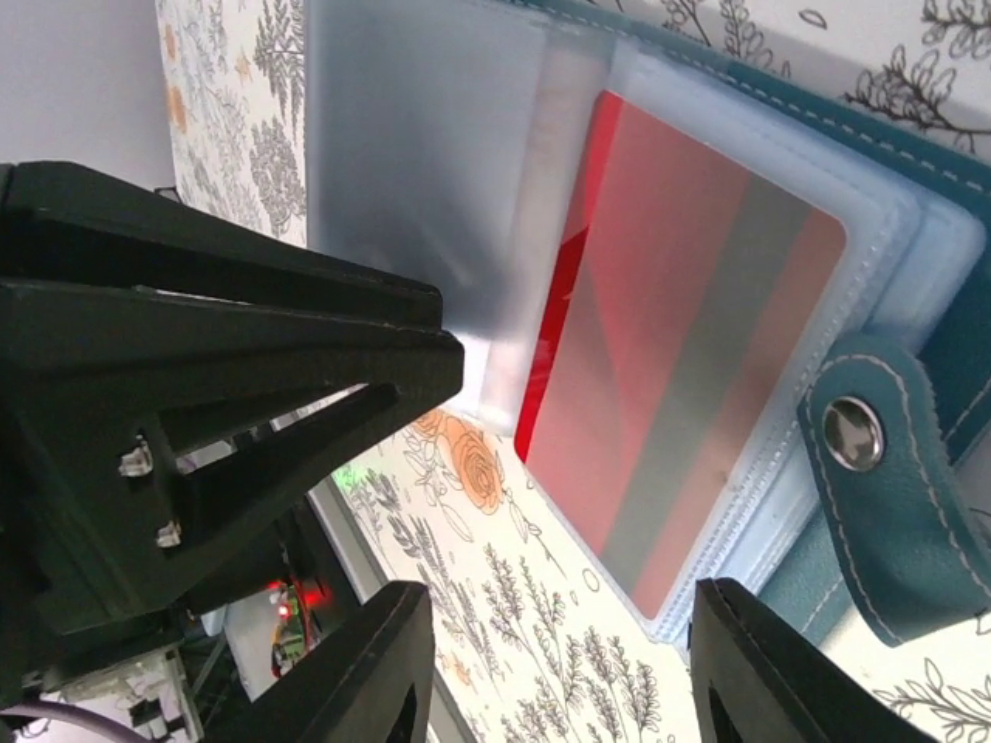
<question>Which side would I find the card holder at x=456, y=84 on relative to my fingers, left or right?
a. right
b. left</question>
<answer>b</answer>
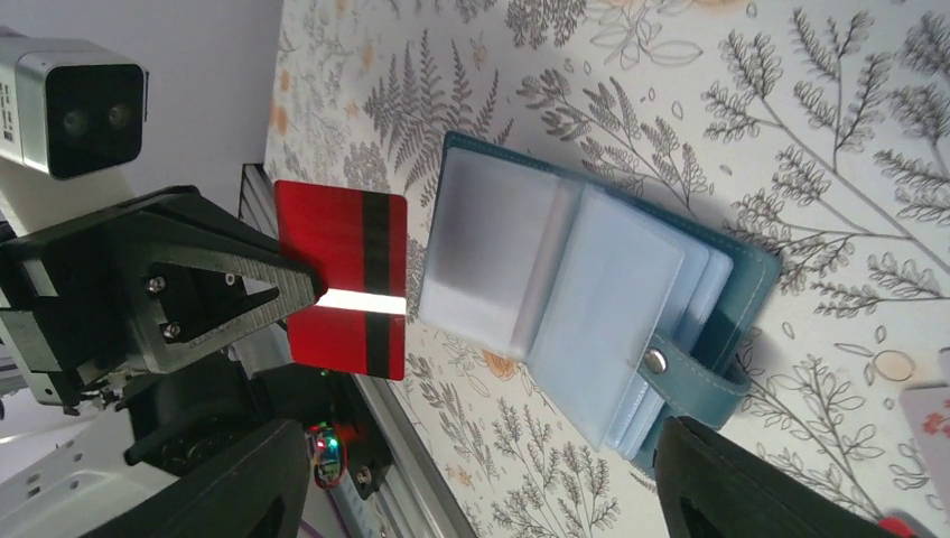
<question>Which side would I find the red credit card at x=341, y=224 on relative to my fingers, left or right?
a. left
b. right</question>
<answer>a</answer>
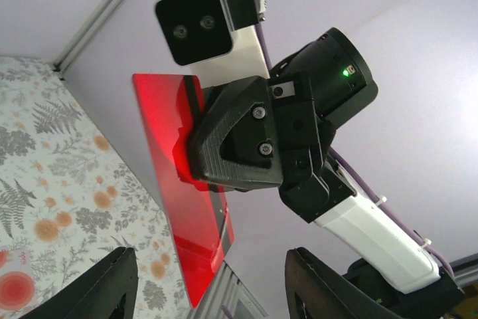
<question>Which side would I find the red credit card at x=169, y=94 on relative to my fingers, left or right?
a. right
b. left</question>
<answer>b</answer>
